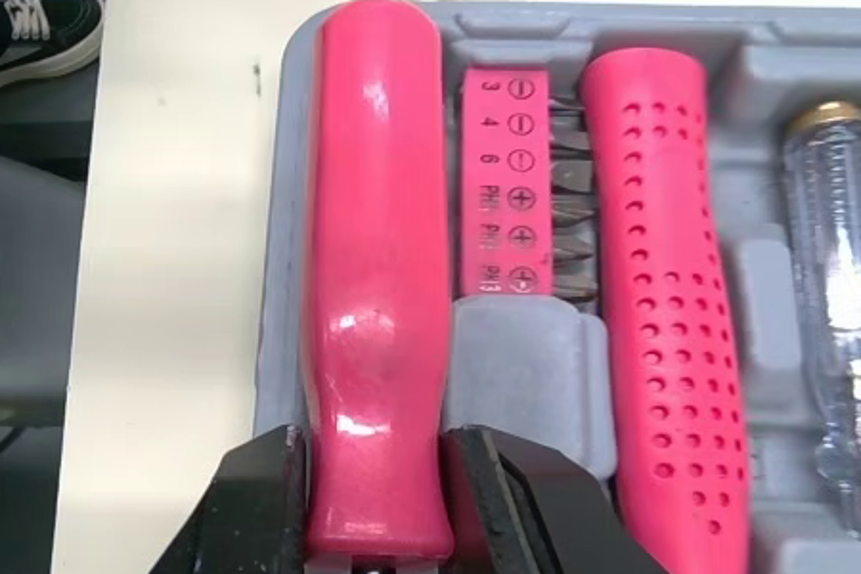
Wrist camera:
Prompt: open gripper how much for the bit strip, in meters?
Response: I'd put it at 0.016 meters.

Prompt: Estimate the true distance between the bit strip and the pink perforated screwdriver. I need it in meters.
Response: roughly 0.029 meters

